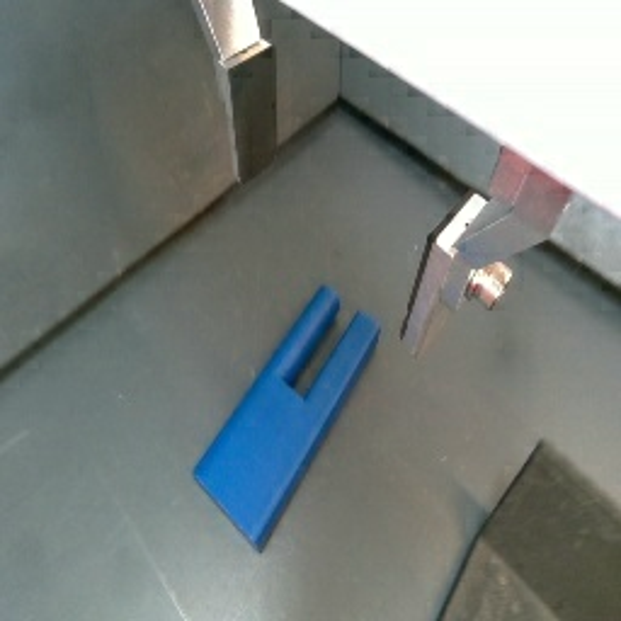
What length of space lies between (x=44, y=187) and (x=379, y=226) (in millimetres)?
194

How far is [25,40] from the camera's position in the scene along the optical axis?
19.0 cm

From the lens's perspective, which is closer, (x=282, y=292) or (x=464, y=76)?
(x=464, y=76)

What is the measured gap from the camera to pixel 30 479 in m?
0.175

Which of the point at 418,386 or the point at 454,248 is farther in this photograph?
the point at 418,386

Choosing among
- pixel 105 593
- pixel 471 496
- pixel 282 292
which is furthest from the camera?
pixel 282 292

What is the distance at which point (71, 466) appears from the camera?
178mm

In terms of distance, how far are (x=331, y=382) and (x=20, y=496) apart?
14.8 centimetres

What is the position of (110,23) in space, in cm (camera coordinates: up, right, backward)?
(12.2, -10.8, -21.0)

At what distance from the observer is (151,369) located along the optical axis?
202 millimetres

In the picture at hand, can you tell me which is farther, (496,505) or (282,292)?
(282,292)

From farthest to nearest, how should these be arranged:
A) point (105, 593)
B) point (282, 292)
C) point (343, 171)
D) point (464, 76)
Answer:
point (343, 171)
point (282, 292)
point (105, 593)
point (464, 76)

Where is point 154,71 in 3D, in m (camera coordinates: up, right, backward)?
(0.108, -0.089, -0.224)

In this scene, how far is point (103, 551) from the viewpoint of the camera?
16.2 centimetres

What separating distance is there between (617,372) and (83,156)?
0.306 meters

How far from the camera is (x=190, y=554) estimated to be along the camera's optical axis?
0.163m

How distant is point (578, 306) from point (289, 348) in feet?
0.579

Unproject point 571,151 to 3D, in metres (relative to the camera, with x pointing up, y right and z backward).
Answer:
(0.020, 0.045, -0.063)

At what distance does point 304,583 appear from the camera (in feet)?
0.520

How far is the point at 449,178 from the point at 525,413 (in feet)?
0.438

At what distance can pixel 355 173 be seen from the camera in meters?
0.275

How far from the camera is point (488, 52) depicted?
2.63 inches

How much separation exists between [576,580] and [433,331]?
0.321ft
